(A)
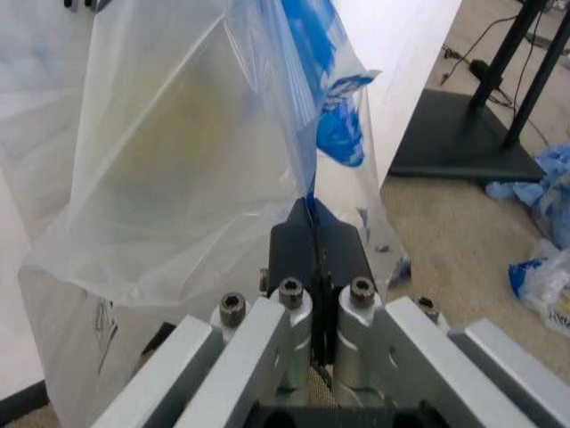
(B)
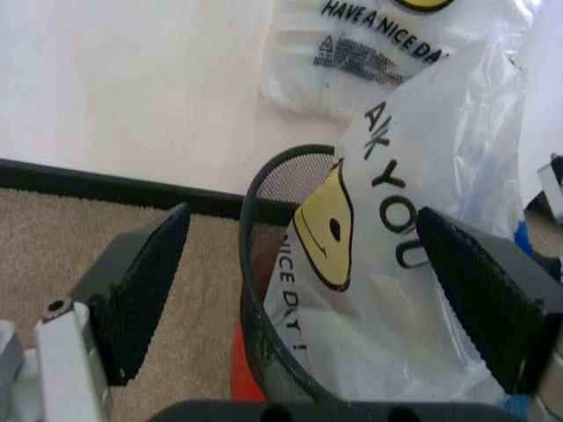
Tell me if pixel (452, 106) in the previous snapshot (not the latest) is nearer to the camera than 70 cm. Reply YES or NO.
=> NO.
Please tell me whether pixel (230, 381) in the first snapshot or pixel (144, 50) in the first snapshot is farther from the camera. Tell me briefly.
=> It would be pixel (144, 50) in the first snapshot.
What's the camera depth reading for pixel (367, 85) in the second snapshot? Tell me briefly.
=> Maybe 43.3 cm.
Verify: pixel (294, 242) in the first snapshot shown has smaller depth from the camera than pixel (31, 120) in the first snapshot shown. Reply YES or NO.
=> YES.
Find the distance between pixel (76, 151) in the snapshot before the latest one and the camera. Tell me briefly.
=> About 27.7 cm from the camera.
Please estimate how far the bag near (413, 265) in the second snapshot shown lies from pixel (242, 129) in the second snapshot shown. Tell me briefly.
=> Around 35.0 cm, point to point.
